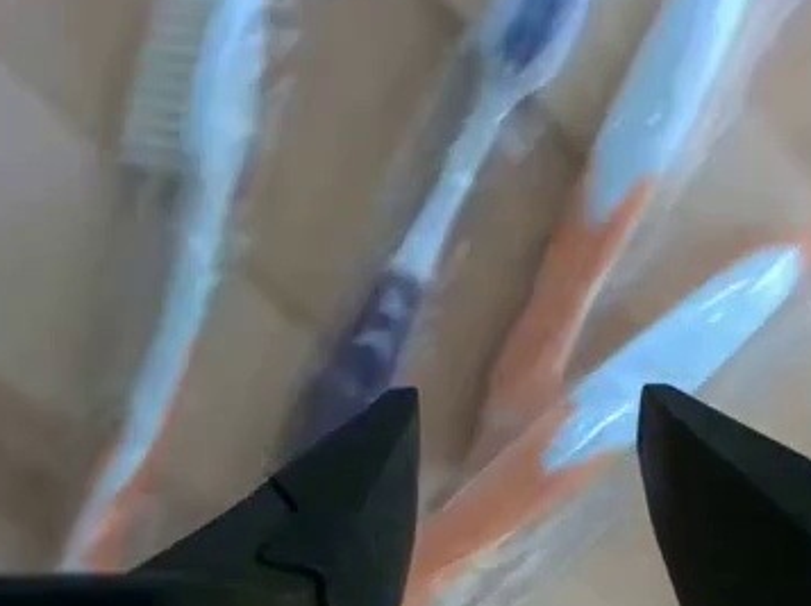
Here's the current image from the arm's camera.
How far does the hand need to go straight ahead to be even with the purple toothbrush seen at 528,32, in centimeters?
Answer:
Still 2.7 centimeters.
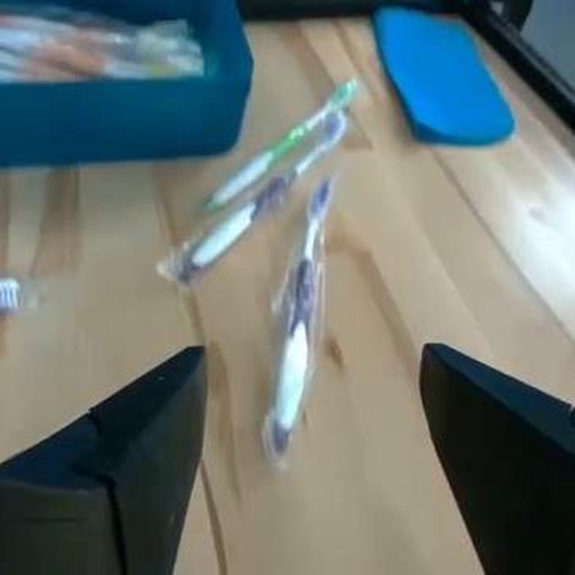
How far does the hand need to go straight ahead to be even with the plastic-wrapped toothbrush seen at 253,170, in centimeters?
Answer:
Still 27.8 centimeters.
